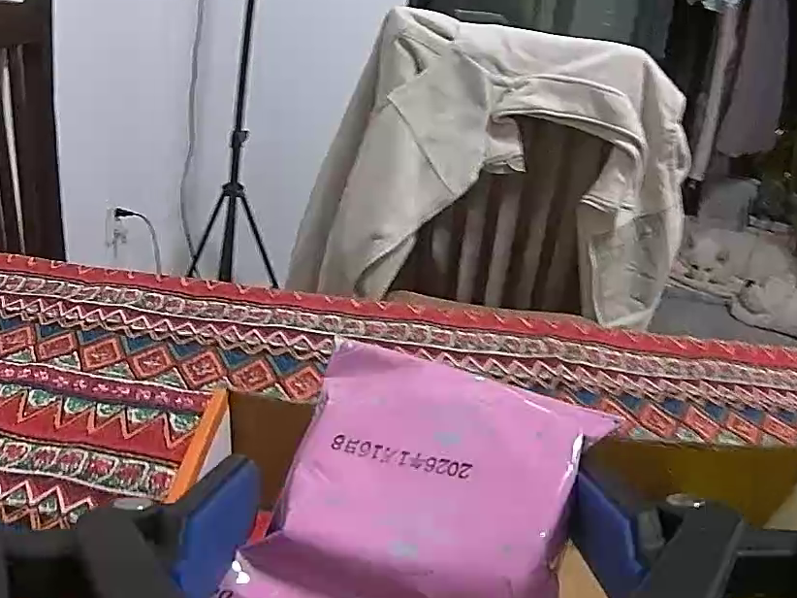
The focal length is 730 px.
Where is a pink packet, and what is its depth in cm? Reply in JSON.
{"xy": [419, 518], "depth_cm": 13.3}
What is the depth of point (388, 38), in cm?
105.1
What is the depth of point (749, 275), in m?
2.903
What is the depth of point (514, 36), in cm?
106.0
